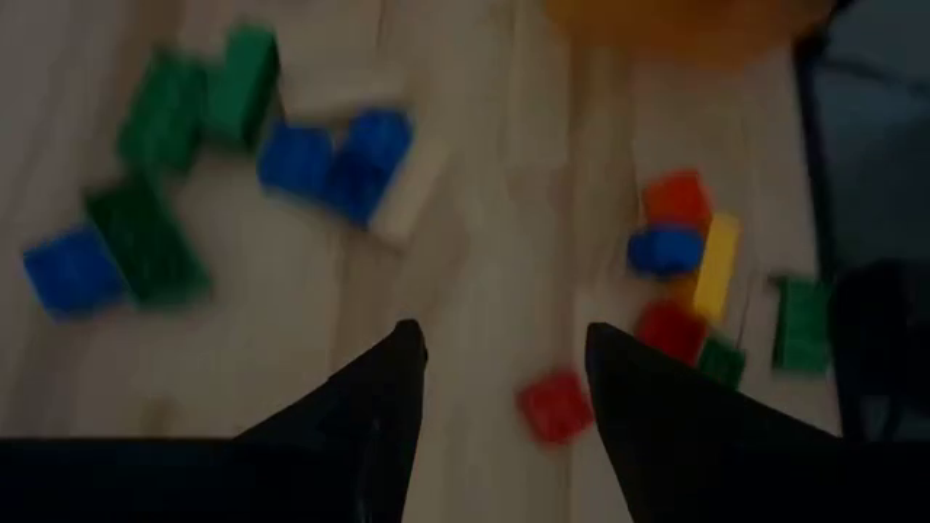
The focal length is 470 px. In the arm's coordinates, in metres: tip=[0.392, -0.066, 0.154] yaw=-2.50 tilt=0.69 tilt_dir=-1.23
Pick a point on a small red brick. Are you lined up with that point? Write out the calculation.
Small red brick: pixel (554, 404)
Where the gripper would land if lowered vertically: (418, 387)
Gap right in the picture: about 0.071 m
Gap up in the picture: about -0.009 m
Picture right, in the arm's axes = (cos(yaw), sin(yaw)) = (cos(-2.50), sin(-2.50)) = (-0.801, -0.598)
Picture up, in the arm's axes = (-sin(yaw), cos(yaw)) = (0.598, -0.801)
Move = gap right * picture right + gap up * picture up = 0.071 * (-0.801, -0.598) + (-0.009) * (0.598, -0.801) = (-0.062, -0.035) m
New position = tip + move = (0.392, -0.066) + (-0.062, -0.035) = (0.330, -0.101) m
Length of the move = sqrt((-0.062)^2 + (-0.035)^2) = 0.071 m
Lined up (within 0.02 m)? 0.071 >= 0.02, so no
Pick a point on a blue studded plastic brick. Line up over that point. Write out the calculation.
Blue studded plastic brick: pixel (76, 276)
Where the gripper would land if lowered vertically: (418, 387)
Gap right in the picture: about -0.161 m
Gap up in the picture: about 0.045 m
Picture right, in the arm's axes = (cos(yaw), sin(yaw)) = (cos(-2.50), sin(-2.50)) = (-0.801, -0.598)
Picture up, in the arm's axes = (-sin(yaw), cos(yaw)) = (0.598, -0.801)
Move = gap right * picture right + gap up * picture up = -0.161 * (-0.801, -0.598) + 0.045 * (0.598, -0.801) = (0.156, 0.060) m
New position = tip + move = (0.392, -0.066) + (0.156, 0.060) = (0.548, -0.006) m
Length of the move = sqrt(0.156^2 + 0.060^2) = 0.167 m
Already lined up (within 0.02 m)? 0.167 >= 0.02, so no
